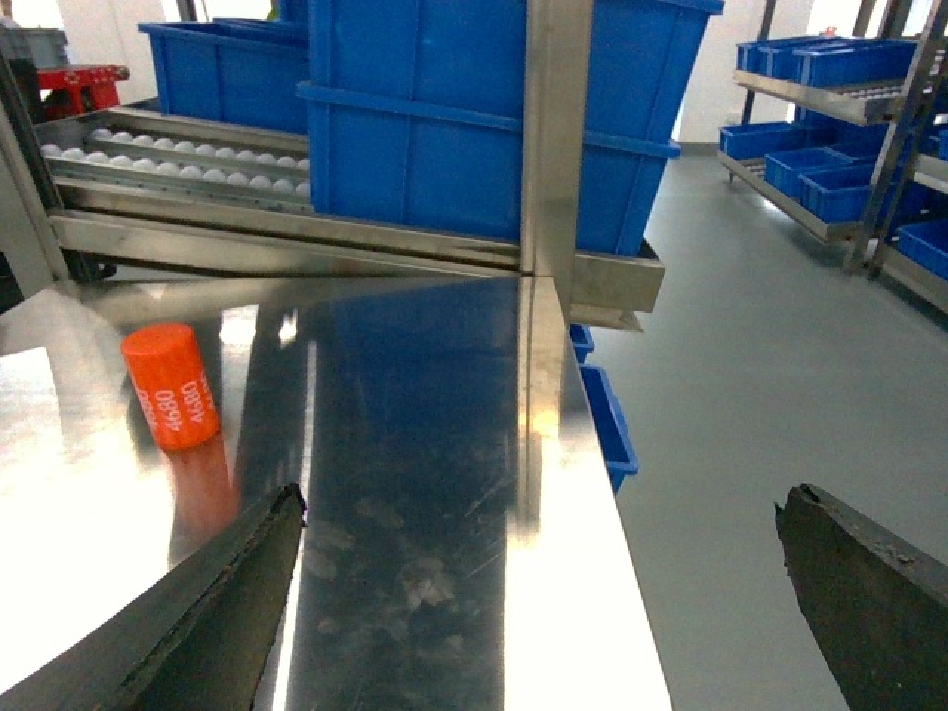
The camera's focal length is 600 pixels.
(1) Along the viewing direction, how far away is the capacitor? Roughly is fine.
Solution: It's about 41 centimetres away.
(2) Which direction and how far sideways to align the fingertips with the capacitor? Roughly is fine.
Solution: Just about 23 centimetres to the left.
